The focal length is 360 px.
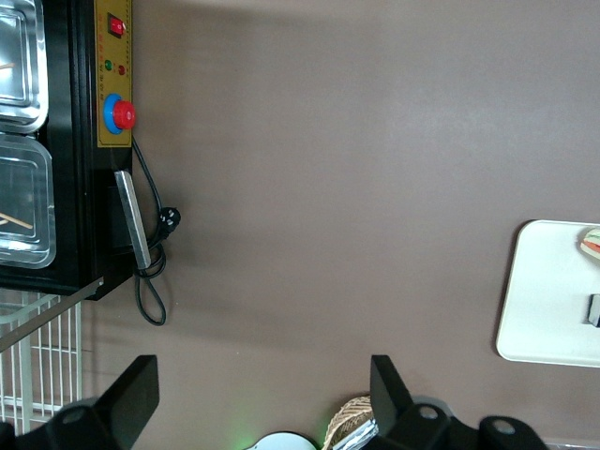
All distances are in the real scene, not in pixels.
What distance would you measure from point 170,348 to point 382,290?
405 mm

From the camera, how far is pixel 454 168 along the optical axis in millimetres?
576

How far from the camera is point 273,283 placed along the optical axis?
63.6 cm

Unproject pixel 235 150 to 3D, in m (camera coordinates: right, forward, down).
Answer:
(-0.109, 0.591, -0.129)

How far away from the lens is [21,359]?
63.8 cm

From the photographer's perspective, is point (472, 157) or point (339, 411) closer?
point (472, 157)

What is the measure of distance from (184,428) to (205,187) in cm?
47.4

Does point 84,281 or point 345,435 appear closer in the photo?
point 84,281

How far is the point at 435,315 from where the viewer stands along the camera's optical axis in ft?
2.069

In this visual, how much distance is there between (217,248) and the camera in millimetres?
629

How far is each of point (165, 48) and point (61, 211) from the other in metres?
0.293

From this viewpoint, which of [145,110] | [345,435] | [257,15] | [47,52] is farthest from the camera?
[345,435]

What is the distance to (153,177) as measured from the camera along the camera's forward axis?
0.607 metres

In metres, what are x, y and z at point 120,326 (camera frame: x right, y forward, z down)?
(-0.341, 0.678, 0.181)

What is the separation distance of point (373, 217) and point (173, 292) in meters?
0.378

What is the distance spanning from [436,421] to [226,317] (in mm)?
600

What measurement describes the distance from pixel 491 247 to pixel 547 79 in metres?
0.267

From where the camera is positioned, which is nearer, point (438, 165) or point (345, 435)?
point (438, 165)

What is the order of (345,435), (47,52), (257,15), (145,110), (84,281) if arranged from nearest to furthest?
(47,52) → (84,281) → (257,15) → (145,110) → (345,435)

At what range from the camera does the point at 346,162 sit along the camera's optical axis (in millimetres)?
586

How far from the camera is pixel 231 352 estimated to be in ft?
2.194

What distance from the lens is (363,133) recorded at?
1.887 feet

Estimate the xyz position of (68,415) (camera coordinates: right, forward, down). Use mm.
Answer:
(-60, 93, 48)
